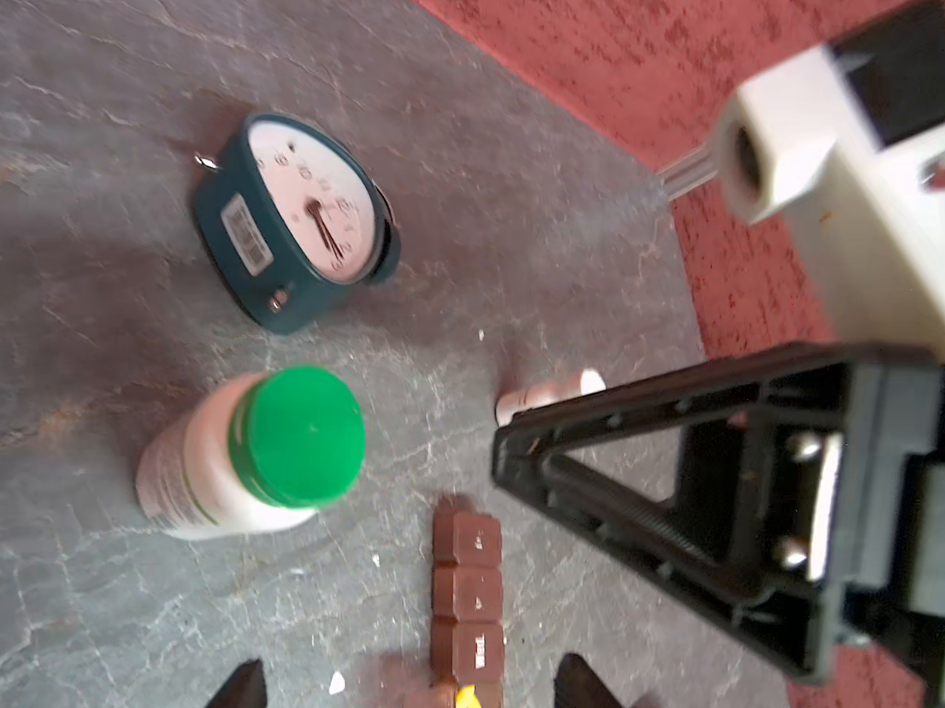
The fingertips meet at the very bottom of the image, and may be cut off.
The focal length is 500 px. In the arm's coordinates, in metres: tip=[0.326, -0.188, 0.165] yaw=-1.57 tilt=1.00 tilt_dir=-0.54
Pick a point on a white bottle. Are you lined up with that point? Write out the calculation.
White bottle: pixel (261, 456)
Where the gripper would land if it went straight down: (173, 638)
Offset right in the picture ≈ -0.013 m (as if seen from straight overhead; perspective puts the point's pixel right of the landing spot)
Offset up in the picture ≈ 0.049 m
Picture right, in the arm's axes = (cos(yaw), sin(yaw)) = (cos(-1.57), sin(-1.57)) = (0.001, -1.000)
Picture up, in the arm's axes = (-sin(yaw), cos(yaw)) = (1.000, 0.001)
Move = offset right · picture right + offset up · picture up = -0.013 · (0.001, -1.000) + 0.049 · (1.000, 0.001) = (0.049, 0.013) m
Target = tip + move = (0.326, -0.188) + (0.049, 0.013) = (0.375, -0.175) m
Distance to move = √(0.049² + 0.013²) = 0.051 m
Lined up (within 0.02 m)? 0.051 ≥ 0.02, so no
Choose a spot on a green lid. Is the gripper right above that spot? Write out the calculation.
Green lid: pixel (295, 429)
Where the gripper would land if it went straight down: (173, 638)
Offset right in the picture ≈ -0.004 m
Offset up in the picture ≈ 0.058 m
Picture right, in the arm's axes = (cos(yaw), sin(yaw)) = (cos(-1.57), sin(-1.57)) = (0.001, -1.000)
Picture up, in the arm's axes = (-sin(yaw), cos(yaw)) = (1.000, 0.001)
Move = offset right · picture right + offset up · picture up = -0.004 · (0.001, -1.000) + 0.058 · (1.000, 0.001) = (0.058, 0.004) m
Target = tip + move = (0.326, -0.188) + (0.058, 0.004) = (0.384, -0.184) m
Distance to move = √(0.058² + 0.004²) = 0.058 m
Lined up (within 0.02 m)? 0.058 ≥ 0.02, so no
